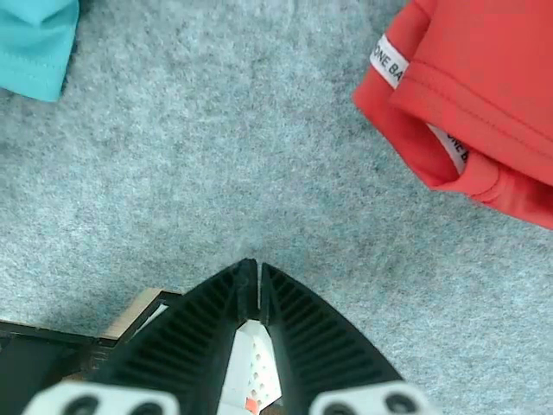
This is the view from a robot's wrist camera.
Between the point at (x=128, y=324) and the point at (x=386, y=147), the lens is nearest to the point at (x=386, y=147).
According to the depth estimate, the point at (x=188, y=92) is 7.3 inches from the camera.
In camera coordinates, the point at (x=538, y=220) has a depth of 6.1 inches.
